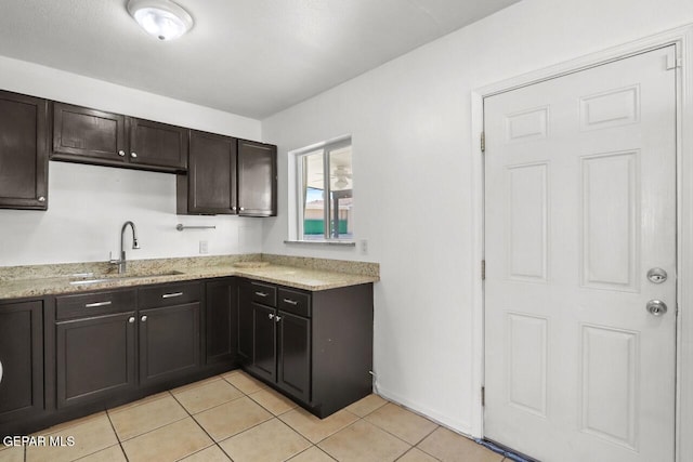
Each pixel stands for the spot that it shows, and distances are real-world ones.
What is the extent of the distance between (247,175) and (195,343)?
1610 mm

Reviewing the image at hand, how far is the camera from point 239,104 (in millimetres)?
3418

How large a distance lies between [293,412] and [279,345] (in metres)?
0.46

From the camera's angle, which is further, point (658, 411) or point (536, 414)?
point (536, 414)

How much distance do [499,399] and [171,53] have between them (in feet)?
10.1

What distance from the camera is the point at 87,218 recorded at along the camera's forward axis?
2.82 meters

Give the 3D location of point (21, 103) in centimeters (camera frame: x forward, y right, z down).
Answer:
(229, -215, -84)

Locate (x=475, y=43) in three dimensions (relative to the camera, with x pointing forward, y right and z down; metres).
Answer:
(2.08, 0.78, -1.12)

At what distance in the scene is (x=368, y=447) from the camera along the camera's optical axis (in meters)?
1.99

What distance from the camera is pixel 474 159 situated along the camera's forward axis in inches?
81.0

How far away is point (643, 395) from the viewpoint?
1.54 m

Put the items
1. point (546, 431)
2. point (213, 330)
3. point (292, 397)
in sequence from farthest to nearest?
point (213, 330) → point (292, 397) → point (546, 431)

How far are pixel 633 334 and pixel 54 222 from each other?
3.75 meters

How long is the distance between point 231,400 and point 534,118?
8.85ft

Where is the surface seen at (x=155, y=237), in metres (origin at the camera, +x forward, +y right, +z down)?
(3.18, -1.75, 0.06)

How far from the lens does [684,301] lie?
143 cm

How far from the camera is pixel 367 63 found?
2.57 metres

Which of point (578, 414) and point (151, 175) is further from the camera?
point (151, 175)

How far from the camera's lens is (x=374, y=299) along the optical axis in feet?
8.71

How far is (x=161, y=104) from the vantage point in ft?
10.5

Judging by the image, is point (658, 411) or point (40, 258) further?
point (40, 258)

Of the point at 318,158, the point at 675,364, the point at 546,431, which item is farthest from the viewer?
the point at 318,158

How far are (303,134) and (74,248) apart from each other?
6.97 ft
